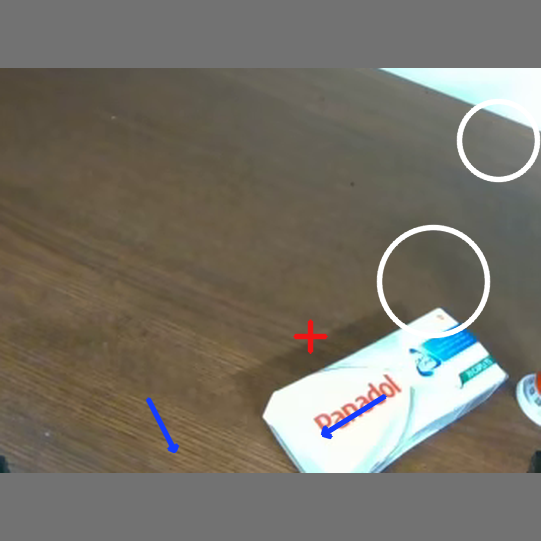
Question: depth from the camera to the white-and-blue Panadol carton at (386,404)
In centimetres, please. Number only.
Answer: 23.5

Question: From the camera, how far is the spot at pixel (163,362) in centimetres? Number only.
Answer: 25.8

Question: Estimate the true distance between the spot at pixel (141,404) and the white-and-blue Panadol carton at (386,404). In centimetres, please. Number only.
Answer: 11.3

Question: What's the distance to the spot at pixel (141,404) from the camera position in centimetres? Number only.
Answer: 24.0

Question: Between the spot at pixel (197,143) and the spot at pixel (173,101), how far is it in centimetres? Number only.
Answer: 5.9

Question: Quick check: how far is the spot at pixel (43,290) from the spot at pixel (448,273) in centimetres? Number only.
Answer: 25.5

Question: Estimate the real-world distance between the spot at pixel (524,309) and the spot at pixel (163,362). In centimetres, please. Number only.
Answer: 24.3

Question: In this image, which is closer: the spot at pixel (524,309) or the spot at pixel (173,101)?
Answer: spot at pixel (524,309)

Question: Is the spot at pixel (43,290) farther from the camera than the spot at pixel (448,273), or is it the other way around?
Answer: spot at pixel (448,273)

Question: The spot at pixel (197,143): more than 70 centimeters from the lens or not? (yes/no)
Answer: no

